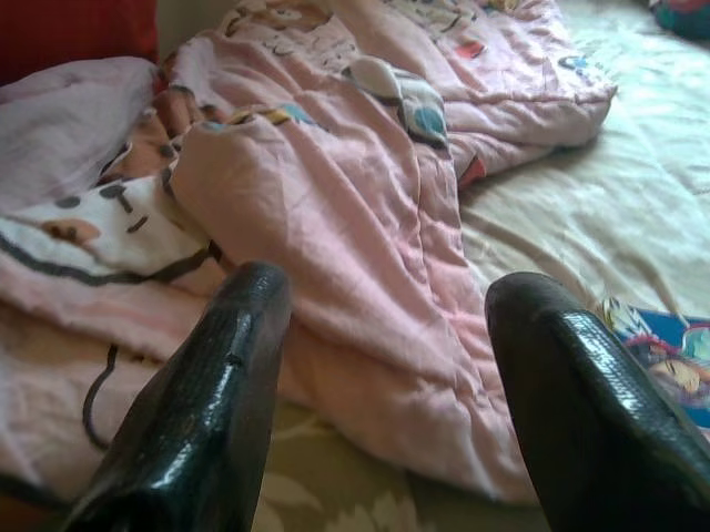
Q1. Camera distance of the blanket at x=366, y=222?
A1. around 30 centimeters

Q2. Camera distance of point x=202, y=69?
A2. around 56 centimeters

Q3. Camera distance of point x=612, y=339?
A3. around 7 centimeters

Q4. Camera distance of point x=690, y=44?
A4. around 91 centimeters

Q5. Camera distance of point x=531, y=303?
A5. around 8 centimeters

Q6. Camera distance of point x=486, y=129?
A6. around 46 centimeters

